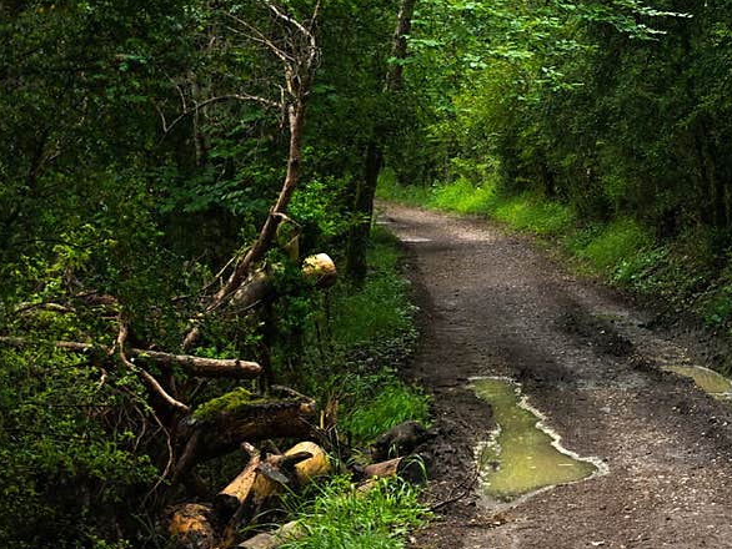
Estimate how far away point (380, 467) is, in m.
8.57
